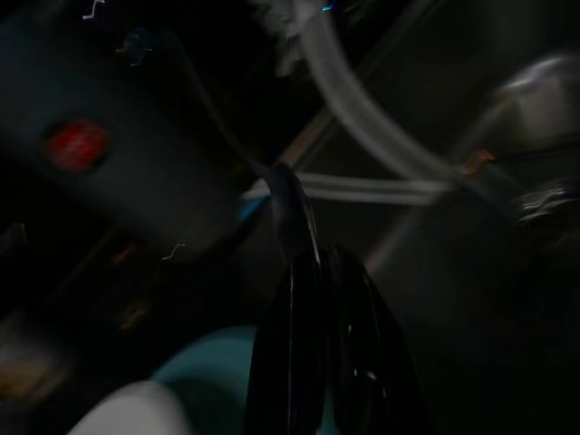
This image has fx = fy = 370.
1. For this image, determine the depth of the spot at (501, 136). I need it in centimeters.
46 cm
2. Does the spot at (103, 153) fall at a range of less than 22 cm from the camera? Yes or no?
No
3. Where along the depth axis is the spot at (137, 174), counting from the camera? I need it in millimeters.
307 mm
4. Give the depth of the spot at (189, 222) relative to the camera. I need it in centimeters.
35 cm
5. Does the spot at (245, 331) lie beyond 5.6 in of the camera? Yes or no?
Yes
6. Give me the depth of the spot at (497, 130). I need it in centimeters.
47 cm
